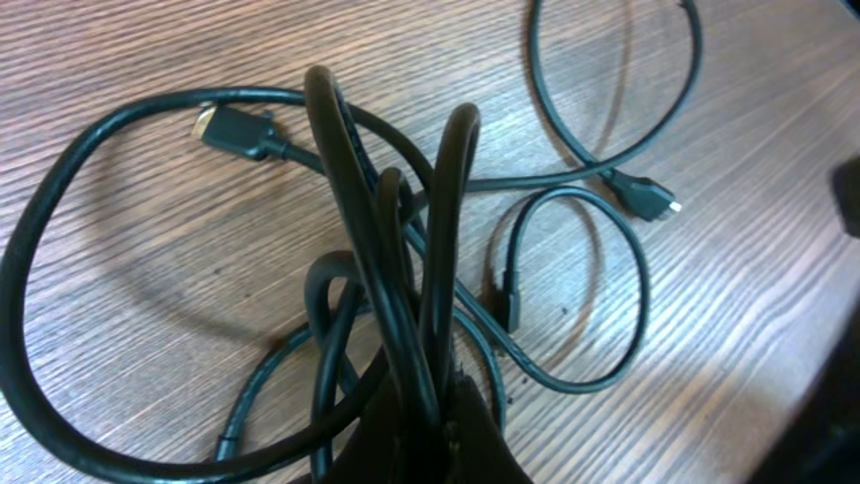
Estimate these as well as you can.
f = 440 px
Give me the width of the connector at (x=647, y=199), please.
Around 2.0 cm.
